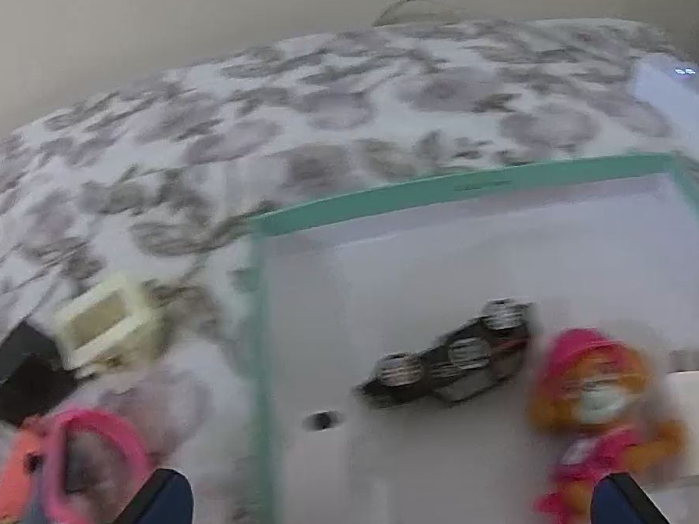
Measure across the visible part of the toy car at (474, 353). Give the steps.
Real size ≈ 6.7 cm
Edges: (374, 406), (531, 324)
Size in the image = √((531 − 374)² + (406 − 324)²) = 177 px
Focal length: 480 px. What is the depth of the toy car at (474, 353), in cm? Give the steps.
Distance from the camera = focal length × real size ÷ size in the image = 480 × 6.7 ÷ 177 = 18.2 cm
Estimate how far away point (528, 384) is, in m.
0.20
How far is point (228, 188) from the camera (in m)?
0.28
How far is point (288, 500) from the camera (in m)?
0.14
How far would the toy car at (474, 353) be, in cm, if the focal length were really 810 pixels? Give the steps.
Distance from the camera = focal length × real size ÷ size in the image = 810 × 6.7 ÷ 177 = 30.7 cm
